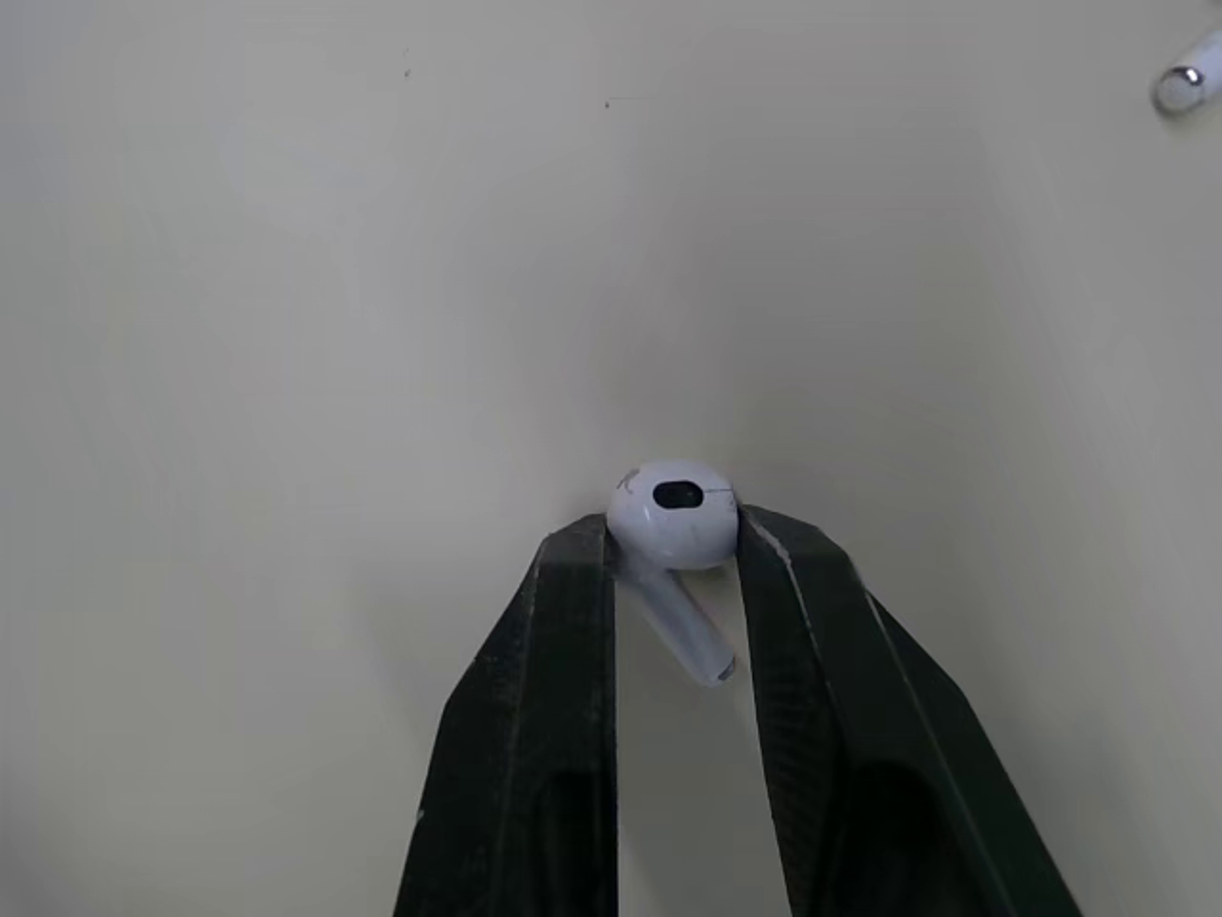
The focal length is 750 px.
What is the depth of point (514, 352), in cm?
10.3
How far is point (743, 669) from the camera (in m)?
0.103
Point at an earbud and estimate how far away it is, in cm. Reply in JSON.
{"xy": [673, 516], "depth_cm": 9.2}
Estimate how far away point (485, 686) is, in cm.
6.8
